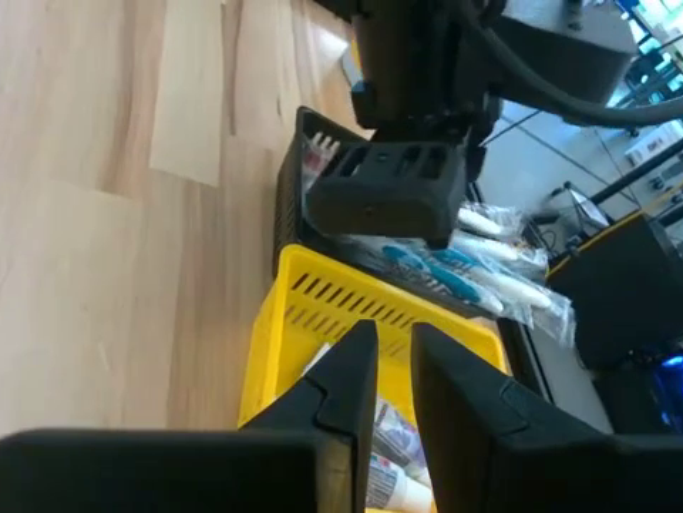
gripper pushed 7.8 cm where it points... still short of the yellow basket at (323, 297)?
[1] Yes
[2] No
[1]
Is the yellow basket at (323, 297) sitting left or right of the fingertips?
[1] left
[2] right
[1]
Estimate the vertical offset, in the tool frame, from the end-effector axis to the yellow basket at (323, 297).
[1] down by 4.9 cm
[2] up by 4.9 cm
[1]
